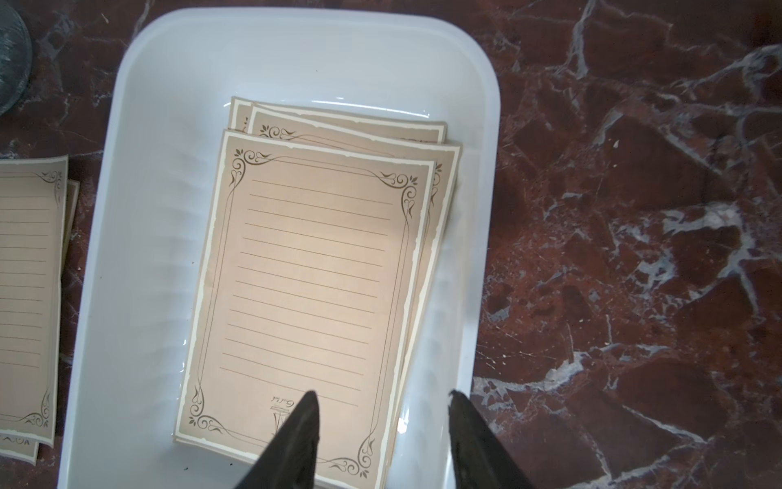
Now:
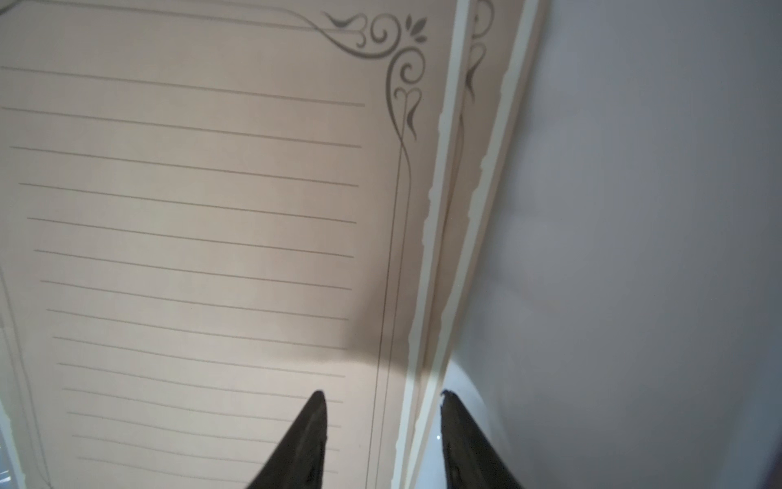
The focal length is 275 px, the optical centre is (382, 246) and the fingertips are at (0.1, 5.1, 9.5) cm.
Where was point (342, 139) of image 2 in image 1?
[382, 216]
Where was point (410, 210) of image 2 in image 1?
[408, 247]
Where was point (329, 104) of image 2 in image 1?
[378, 203]
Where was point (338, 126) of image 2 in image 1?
[381, 211]
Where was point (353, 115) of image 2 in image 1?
[388, 207]
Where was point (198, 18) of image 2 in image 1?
[334, 170]
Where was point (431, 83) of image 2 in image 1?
[418, 198]
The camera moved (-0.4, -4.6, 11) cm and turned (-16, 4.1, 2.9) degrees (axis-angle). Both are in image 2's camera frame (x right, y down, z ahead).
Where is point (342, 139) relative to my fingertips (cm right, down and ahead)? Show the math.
Match in image 1: (382, 216)
Lens distortion: small, but non-square pixels can throw off triangulation
Estimated depth ≈ 8.9 cm
Right of the camera ≈ -1.3 cm
Down from the camera ≈ -3.2 cm
From the fingertips = (right, down, depth) - fingertips = (-1.3, -3.2, 8.9) - (0.1, 5.1, 9.5) = (-1.4, -8.3, -0.6) cm
Between the fingers? no
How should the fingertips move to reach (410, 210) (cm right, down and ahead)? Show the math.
Match in image 1: (408, 247)
Lens distortion: small
Corrected for the turn = (408, 247) rotated by (16, -4.1, -2.9) degrees = (387, 168)
Parallax in y = 168 - 210 = -42 px
Pixels from centre = 168 - 246 = -78 px
Depth = (focal length × move down - pixels from centre × move ahead) / parallax = (275 × (-4.6) - (-78) × 11) / (-42) = (-1265 - (-858)) / (-42) = -407 / (-42) = 9.7 cm
Right of the camera ≈ 1.0 cm
Down from the camera ≈ -1.1 cm
From the fingertips = (right, down, depth) - fingertips = (1.0, -1.1, 9.7) - (0.1, 5.1, 9.5) = (0.9, -6.2, 0.2) cm
Between the fingers? no
